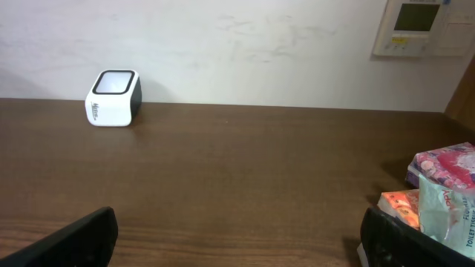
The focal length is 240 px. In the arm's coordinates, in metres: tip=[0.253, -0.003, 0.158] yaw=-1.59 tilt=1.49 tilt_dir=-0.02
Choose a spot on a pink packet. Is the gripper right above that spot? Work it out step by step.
Pink packet: pixel (445, 165)
Spot straight below the gripper: below the picture
Offset right in the picture ≈ 0.294 m
Offset up in the picture ≈ 0.204 m
Picture right, in the arm's axes = (cos(yaw), sin(yaw)) = (cos(-1.59), sin(-1.59)) = (-0.019, -1.000)
Picture up, in the arm's axes = (-sin(yaw), cos(yaw)) = (1.000, -0.019)
Move = offset right · picture right + offset up · picture up = 0.294 · (-0.019, -1.000) + 0.204 · (1.000, -0.019) = (0.198, -0.298) m
Target = tip + move = (0.253, -0.003) + (0.198, -0.298) = (0.451, -0.301) m
Length of the move = √(0.198² + (-0.298)²) = 0.358 m
Lined up (within 0.02 m)? 0.358 ≥ 0.02, so no
